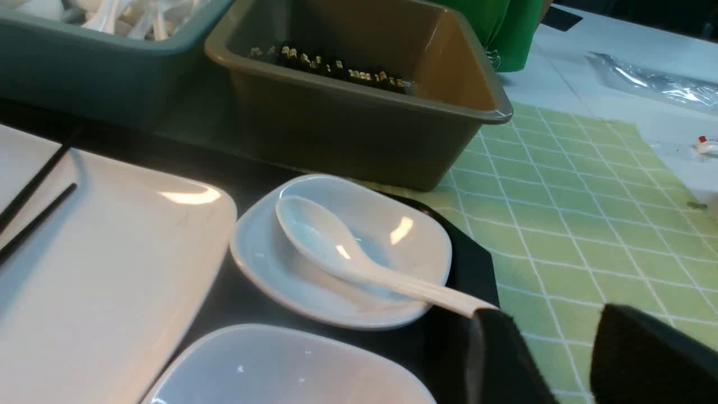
[request] When you look at this photo, can you tell me which of the two, the spoon at (x=336, y=246) or point (x=574, y=226), is positioned farther away from the camera that took it?
[reply] Point (x=574, y=226)
[request] When you look at this photo, can you tell me which of the two, point (x=542, y=239) or point (x=602, y=183), is positioned farther away from the camera that took it?
[reply] Point (x=602, y=183)
[request] When you look at this photo, can you tell me which of the two, point (x=364, y=311) or point (x=643, y=86), is positioned farther away from the camera that took it?
[reply] Point (x=643, y=86)
[request] When you look at this photo, can you tell me which of the two, point (x=652, y=310) or point (x=170, y=215), is positioned farther away from the camera that took it?
[reply] Point (x=652, y=310)
[request] I want to know how far point (x=652, y=310) is from the spoon at (x=336, y=246). (in cm) No need to be exact.
[reply] About 24 cm
[request] Give the 3D distance separating point (x=542, y=239) and point (x=170, y=215). (in cm) No need to be exact.
[reply] About 28 cm
